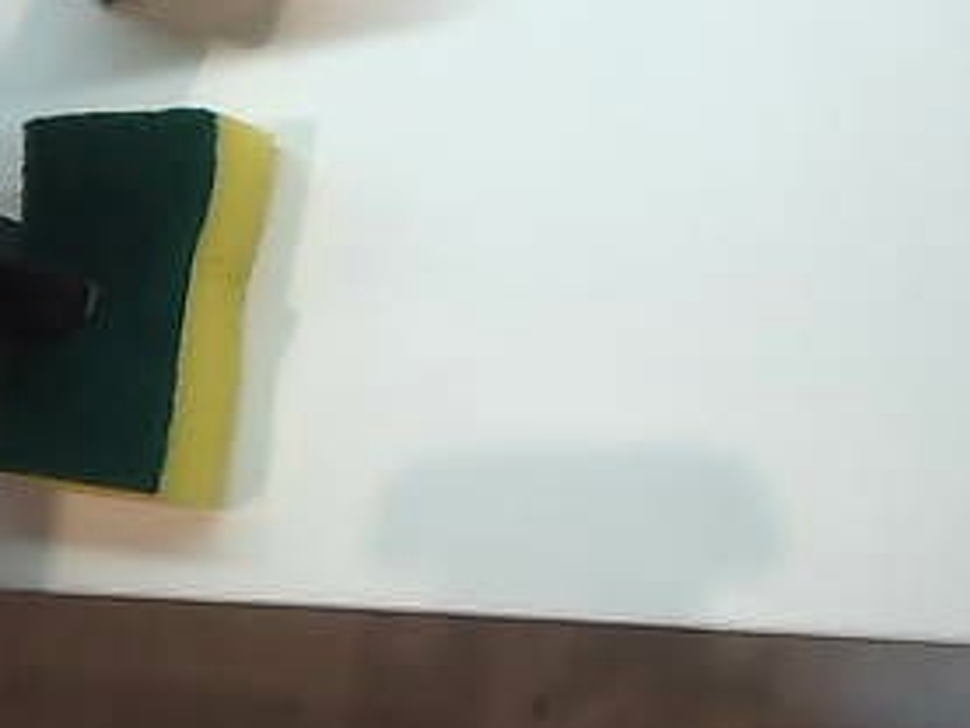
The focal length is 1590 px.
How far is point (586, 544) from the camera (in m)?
0.365
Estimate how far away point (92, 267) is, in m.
0.430
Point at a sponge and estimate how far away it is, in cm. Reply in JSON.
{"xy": [141, 201], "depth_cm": 42.4}
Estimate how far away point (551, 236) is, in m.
0.383
